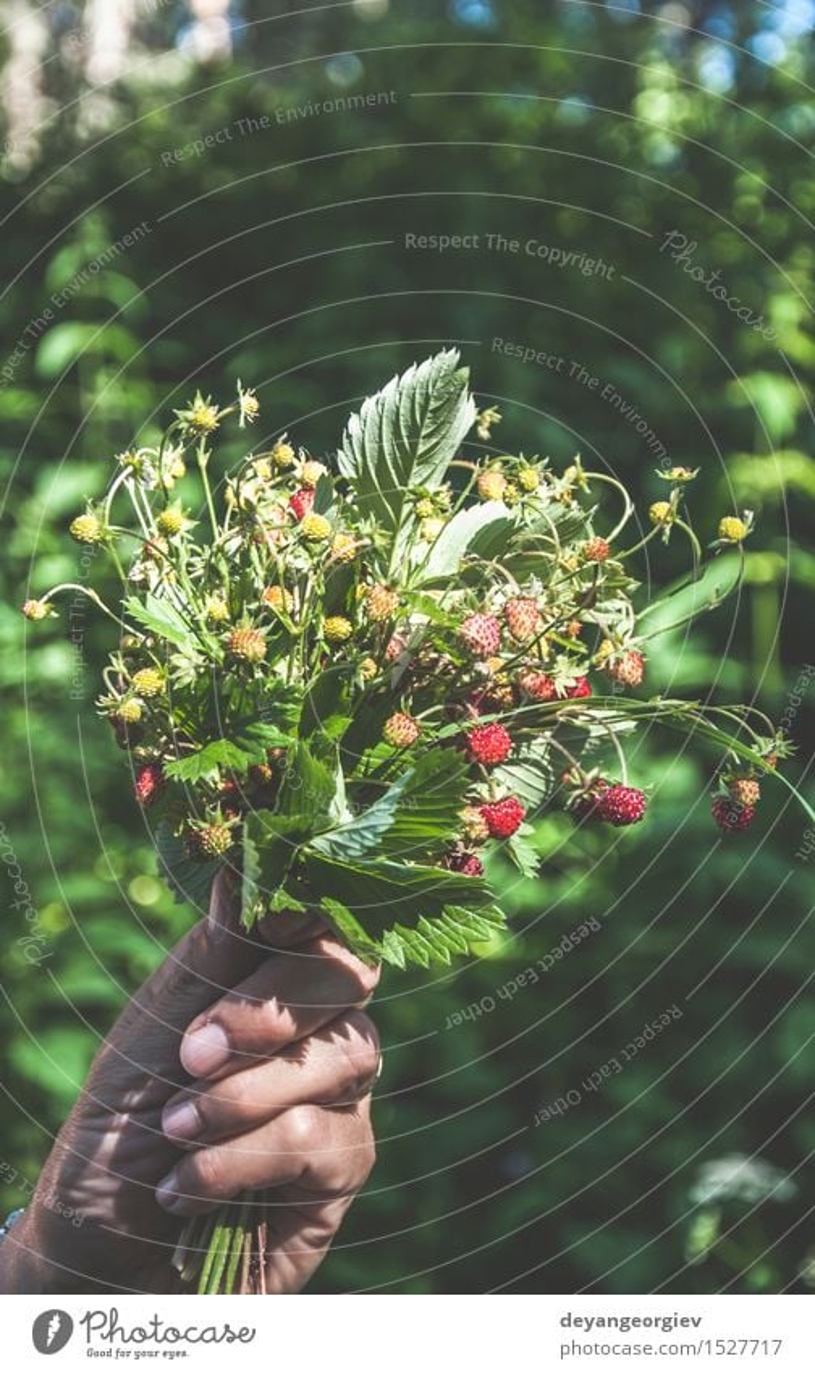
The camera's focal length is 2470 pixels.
Give an estimate of the overall length of the green leaf at [406, 437]. Use cm. A rough figure will do. Answer in JSON.
=> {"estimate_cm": 5}
